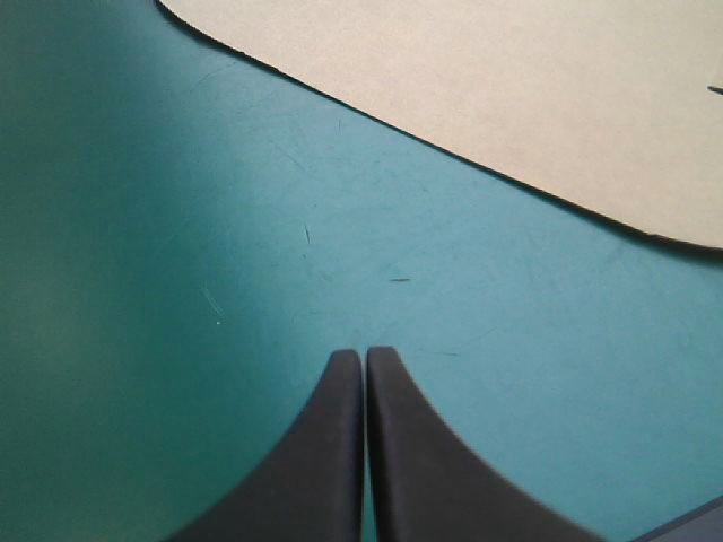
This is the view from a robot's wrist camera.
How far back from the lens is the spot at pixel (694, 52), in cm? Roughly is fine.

roughly 33 cm

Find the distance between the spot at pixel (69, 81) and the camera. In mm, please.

roughly 329 mm

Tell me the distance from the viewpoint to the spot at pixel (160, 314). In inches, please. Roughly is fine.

roughly 10 in

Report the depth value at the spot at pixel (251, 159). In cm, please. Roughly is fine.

roughly 30 cm

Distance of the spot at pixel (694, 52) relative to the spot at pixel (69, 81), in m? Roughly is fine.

roughly 0.37 m

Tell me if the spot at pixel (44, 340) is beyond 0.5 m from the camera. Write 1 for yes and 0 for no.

0

